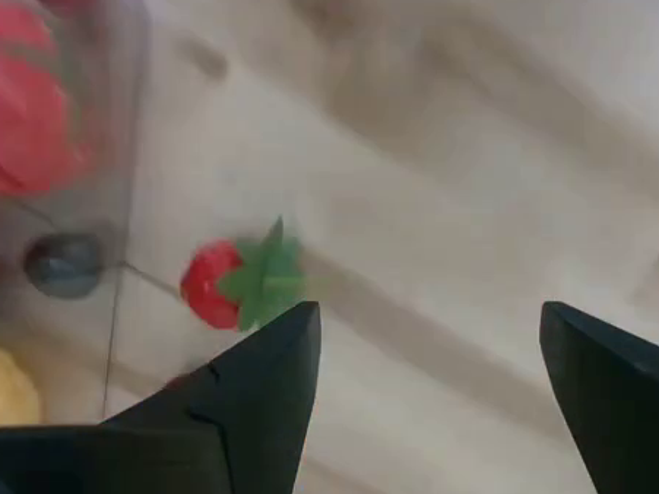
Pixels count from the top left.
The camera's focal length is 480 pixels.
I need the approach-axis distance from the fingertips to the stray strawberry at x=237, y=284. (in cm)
4.5 cm
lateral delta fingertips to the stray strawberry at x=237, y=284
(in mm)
left by 63 mm
